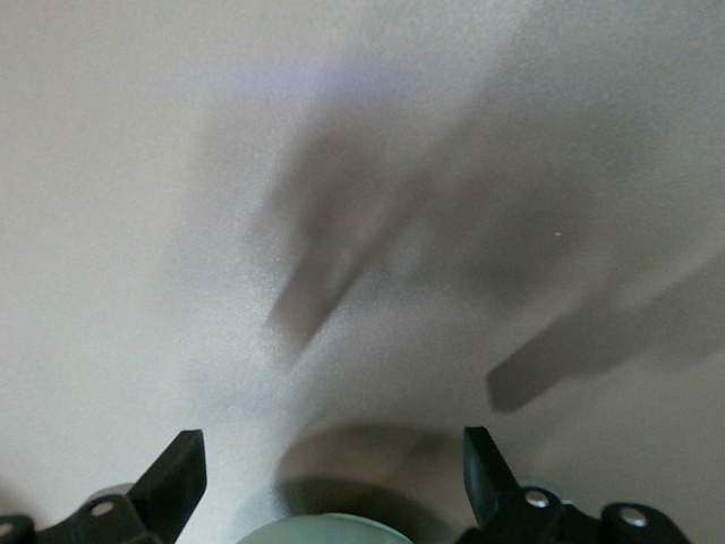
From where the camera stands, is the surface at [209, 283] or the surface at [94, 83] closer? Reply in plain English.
The surface at [94, 83], by the look of it.
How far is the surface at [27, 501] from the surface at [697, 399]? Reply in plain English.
Around 36.2 cm, point to point.
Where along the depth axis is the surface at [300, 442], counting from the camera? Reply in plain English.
It's roughly 19.2 cm from the lens.
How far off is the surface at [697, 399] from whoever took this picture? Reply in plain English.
About 14.0 cm.
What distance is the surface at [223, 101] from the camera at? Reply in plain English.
Approximately 13.0 cm.
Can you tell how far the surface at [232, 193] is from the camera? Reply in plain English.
14.3 cm.
